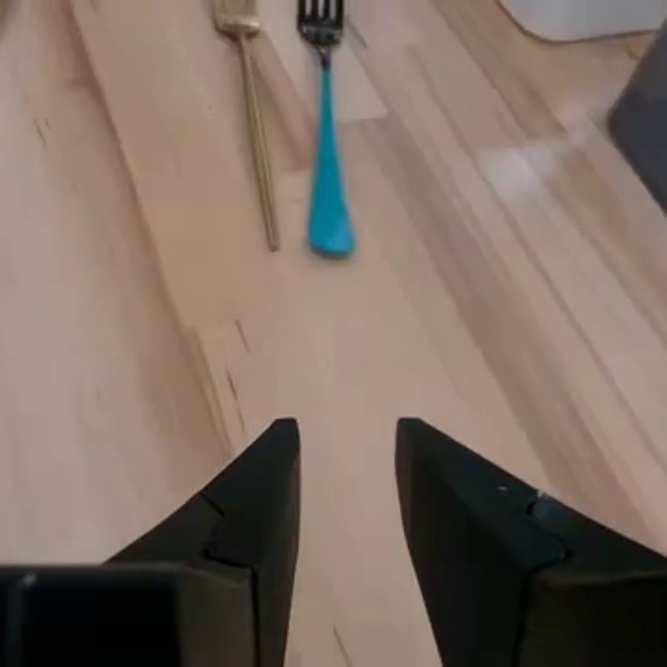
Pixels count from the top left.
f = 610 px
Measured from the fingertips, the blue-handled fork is 278 mm away.
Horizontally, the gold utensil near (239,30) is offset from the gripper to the left.
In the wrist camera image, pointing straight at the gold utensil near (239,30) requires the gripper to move up.
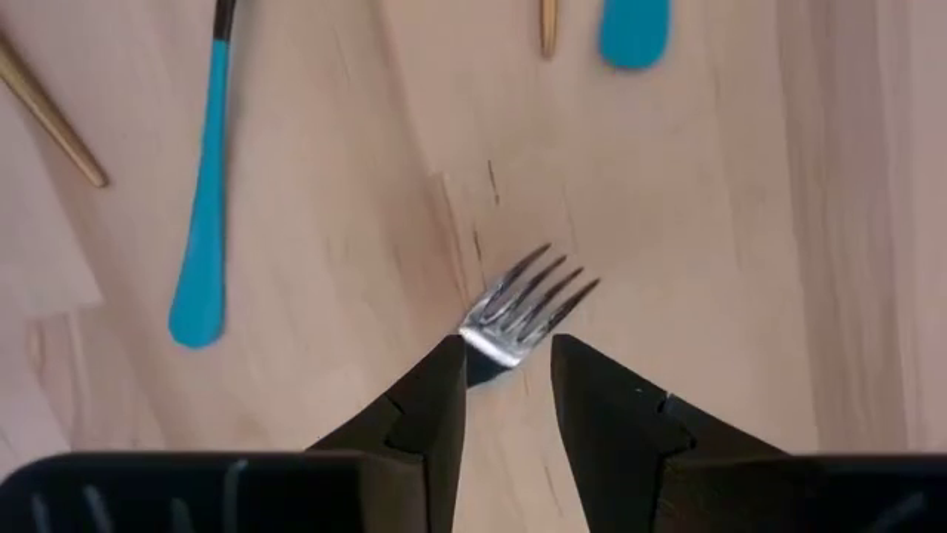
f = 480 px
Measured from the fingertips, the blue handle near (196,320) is 136 mm away.
